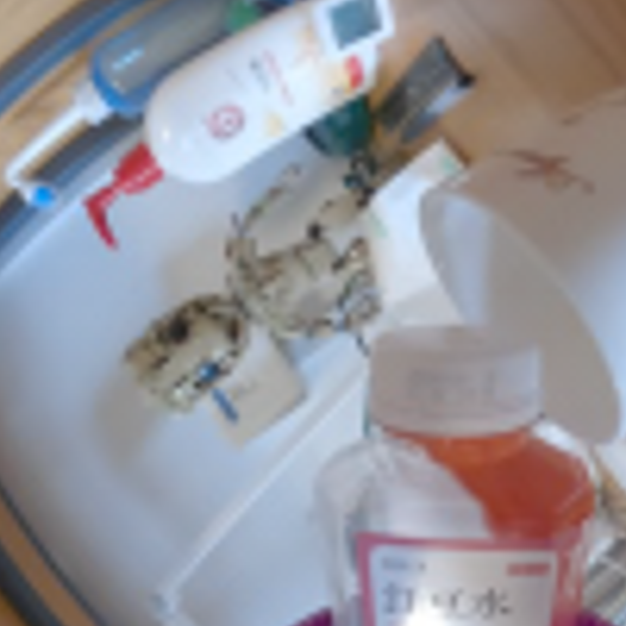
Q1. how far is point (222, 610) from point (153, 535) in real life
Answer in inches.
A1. 4 inches

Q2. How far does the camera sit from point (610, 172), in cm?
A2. 10 centimetres

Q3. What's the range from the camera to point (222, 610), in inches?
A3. 20 inches

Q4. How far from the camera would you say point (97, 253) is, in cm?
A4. 53 centimetres

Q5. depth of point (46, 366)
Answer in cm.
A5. 52 centimetres

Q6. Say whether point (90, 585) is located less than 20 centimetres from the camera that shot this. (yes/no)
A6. no

